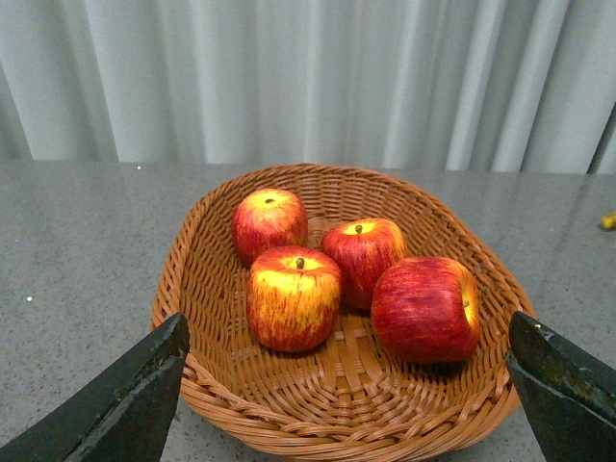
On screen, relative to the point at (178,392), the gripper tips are higher.
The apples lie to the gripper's left.
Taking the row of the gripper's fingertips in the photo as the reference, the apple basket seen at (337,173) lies above it.
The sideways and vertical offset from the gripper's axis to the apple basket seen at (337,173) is 2.6 cm to the right and 9.1 cm down.
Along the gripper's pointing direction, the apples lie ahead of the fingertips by 11.4 cm.
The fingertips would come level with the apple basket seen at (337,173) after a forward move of 34.6 cm.
